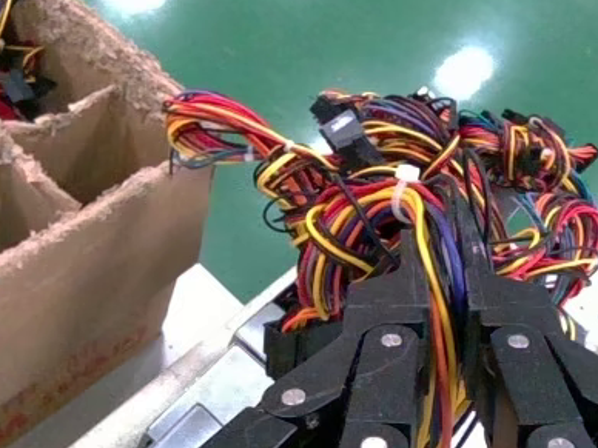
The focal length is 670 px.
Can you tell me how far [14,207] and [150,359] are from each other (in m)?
0.23

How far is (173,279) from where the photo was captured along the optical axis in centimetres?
53.1

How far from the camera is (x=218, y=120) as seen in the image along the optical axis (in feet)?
1.19

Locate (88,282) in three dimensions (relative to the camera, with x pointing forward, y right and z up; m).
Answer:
(0.434, -0.127, -0.037)

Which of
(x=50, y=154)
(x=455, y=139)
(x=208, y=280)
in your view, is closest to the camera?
(x=455, y=139)

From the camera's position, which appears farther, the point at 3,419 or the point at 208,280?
the point at 208,280

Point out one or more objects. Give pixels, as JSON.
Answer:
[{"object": "wires", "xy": [416, 205]}]

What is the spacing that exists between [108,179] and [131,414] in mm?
211

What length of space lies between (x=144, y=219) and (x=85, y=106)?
0.309 ft

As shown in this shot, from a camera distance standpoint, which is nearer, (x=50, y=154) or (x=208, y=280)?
(x=50, y=154)

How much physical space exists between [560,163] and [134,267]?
0.29m

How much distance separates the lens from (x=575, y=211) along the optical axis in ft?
1.18

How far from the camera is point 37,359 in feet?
1.49

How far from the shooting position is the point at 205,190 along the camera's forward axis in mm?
474

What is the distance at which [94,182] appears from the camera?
1.753 feet

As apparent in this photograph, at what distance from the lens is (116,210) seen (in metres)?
0.41

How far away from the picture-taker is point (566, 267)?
0.34 metres

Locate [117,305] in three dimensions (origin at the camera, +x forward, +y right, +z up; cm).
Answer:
(49.2, -12.4, -5.8)
